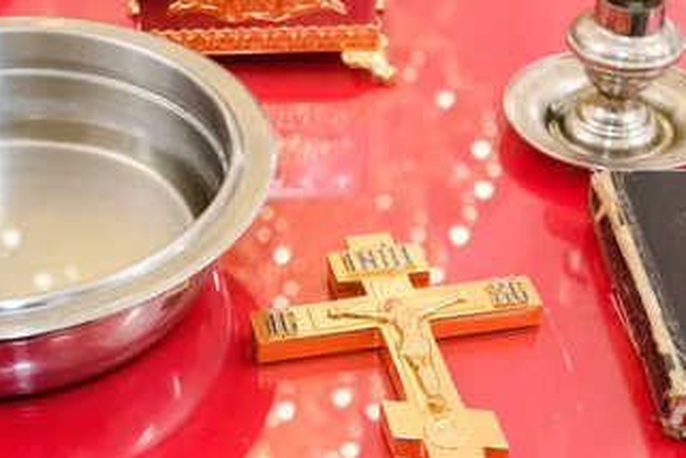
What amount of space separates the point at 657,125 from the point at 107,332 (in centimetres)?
46

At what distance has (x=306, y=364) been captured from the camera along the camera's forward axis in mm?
803

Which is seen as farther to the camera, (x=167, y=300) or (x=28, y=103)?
(x=28, y=103)

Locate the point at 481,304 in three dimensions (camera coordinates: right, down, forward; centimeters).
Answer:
(8, 5, 82)

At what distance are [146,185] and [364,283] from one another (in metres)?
0.18

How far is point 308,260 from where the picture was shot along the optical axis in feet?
2.90

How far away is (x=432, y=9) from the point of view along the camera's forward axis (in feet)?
3.82

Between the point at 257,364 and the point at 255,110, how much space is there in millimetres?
160

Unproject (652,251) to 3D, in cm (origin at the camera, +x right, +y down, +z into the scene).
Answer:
(18, 1, 80)

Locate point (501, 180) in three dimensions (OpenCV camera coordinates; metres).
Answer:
(0.11, -0.03, 0.96)

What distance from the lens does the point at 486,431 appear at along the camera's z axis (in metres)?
0.73

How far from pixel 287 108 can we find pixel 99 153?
0.54ft

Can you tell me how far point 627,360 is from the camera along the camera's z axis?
81cm

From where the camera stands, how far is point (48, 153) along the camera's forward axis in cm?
94

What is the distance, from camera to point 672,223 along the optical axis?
0.83 m

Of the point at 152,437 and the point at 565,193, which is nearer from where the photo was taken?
the point at 152,437

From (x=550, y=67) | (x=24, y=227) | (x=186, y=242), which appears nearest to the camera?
(x=186, y=242)

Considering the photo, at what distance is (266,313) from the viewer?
805 mm

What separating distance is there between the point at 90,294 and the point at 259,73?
1.37 feet

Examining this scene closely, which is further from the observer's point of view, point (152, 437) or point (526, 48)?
point (526, 48)

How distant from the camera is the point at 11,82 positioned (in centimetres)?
94

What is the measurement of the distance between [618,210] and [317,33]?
13.1 inches

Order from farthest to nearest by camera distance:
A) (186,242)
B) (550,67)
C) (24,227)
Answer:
(550,67)
(24,227)
(186,242)
